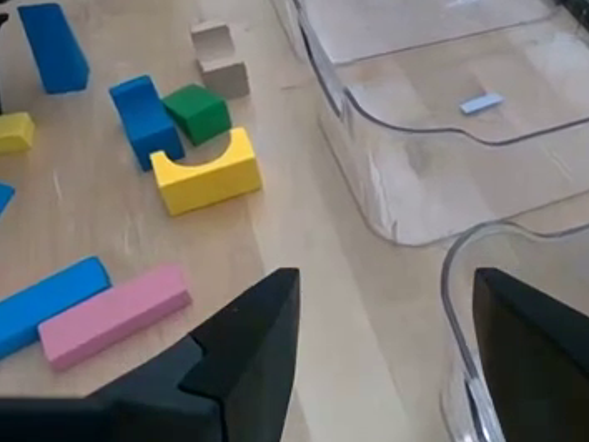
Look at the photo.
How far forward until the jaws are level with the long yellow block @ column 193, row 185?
20.9 centimeters

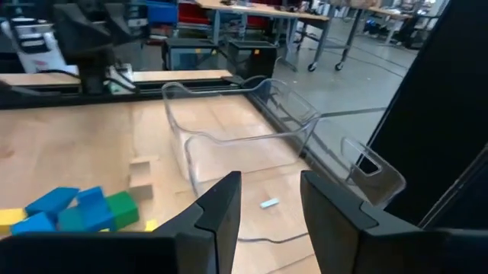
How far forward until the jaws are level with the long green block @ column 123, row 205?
17.4 centimeters

